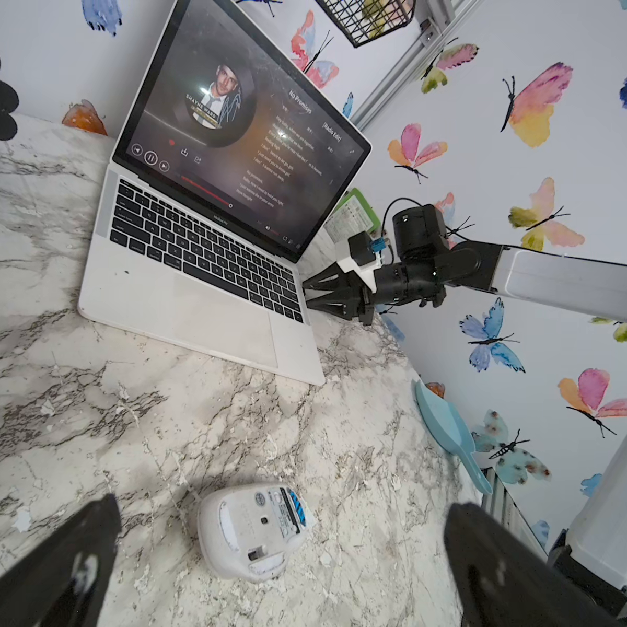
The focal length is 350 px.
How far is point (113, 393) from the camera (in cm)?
28.4
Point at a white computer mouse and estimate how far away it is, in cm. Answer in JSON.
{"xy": [253, 521], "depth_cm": 27.3}
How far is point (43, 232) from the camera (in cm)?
31.9
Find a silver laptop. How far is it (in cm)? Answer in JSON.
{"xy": [240, 155], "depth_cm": 45.4}
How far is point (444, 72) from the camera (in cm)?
67.3
